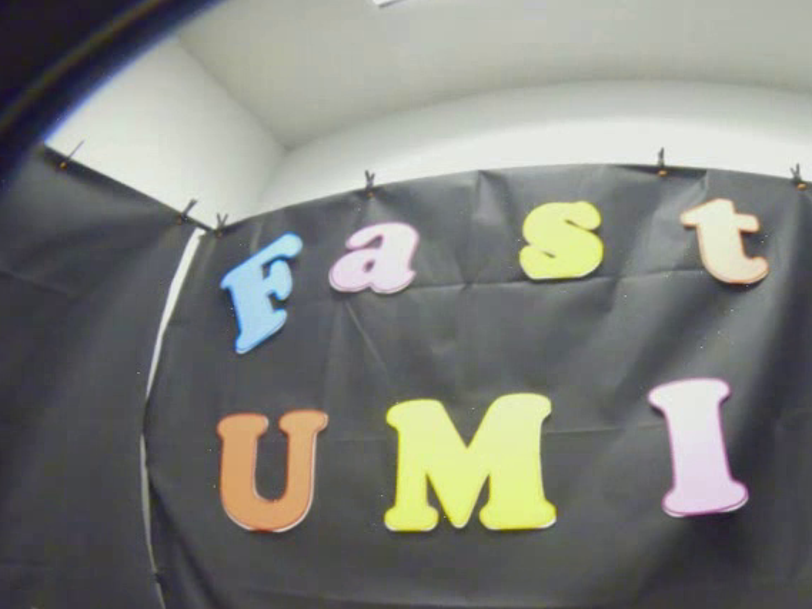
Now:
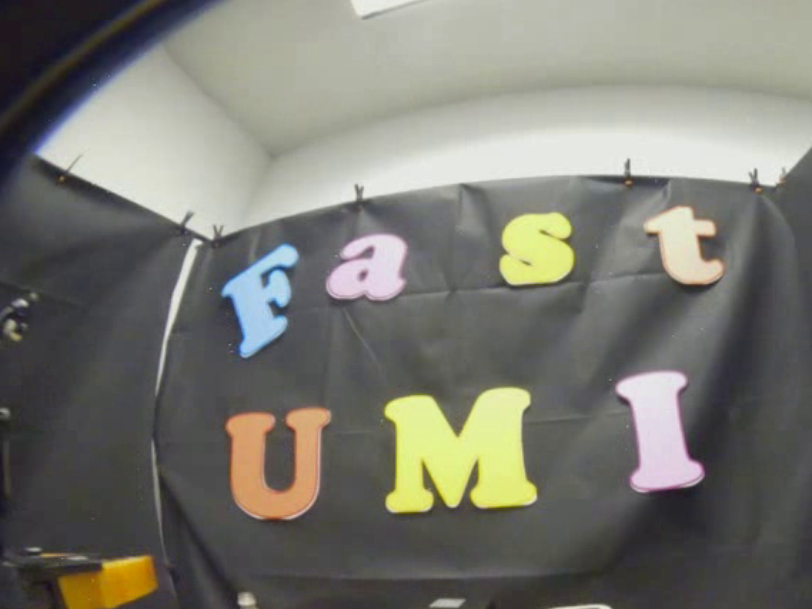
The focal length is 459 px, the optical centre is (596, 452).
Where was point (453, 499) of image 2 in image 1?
[460, 518]
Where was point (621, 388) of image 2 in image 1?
[654, 397]
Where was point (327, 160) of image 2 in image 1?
[342, 151]
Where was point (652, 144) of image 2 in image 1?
[686, 136]
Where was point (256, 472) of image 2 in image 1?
[247, 479]
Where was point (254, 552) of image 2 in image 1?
[244, 566]
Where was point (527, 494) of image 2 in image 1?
[544, 515]
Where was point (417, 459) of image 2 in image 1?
[421, 472]
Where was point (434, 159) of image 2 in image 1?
[453, 148]
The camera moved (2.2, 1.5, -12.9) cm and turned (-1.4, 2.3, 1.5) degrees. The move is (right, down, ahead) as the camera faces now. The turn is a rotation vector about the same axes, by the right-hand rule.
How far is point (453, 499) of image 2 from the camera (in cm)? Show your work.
Match in image 1: (460, 518)
Lens distortion: too large to triangulate
Depth by eye ≈ 101.9 cm
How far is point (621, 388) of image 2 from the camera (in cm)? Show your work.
Match in image 1: (654, 397)
Lens distortion: too large to triangulate
Depth by eye ≈ 106.5 cm
